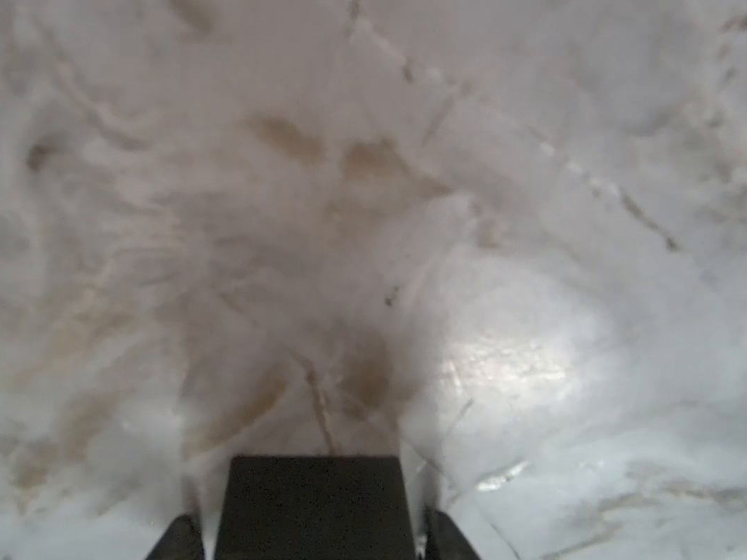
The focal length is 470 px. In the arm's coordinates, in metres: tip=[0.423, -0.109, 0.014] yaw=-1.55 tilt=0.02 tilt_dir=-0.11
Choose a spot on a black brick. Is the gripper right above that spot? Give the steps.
Black brick: pixel (316, 510)
Where the gripper would land: (314, 537)
Error right in the picture: about 0.000 m
Error up in the picture: about 0.018 m
Picture right, in the arm's axes = (cos(yaw), sin(yaw)) = (cos(-1.55), sin(-1.55)) = (0.021, -1.000)
Picture up, in the arm's axes = (-sin(yaw), cos(yaw)) = (1.000, 0.021)
Move = error right * picture right + error up * picture up = 0.000 * (0.021, -1.000) + 0.018 * (1.000, 0.021) = (0.018, 0.000) m
New position = tip + move = (0.423, -0.109) + (0.018, 0.000) = (0.441, -0.109) m
Length of the move = sqrt(0.018^2 + 0.000^2) = 0.018 m
Lined up (within 0.02 m)? 0.018 < 0.02, so yes
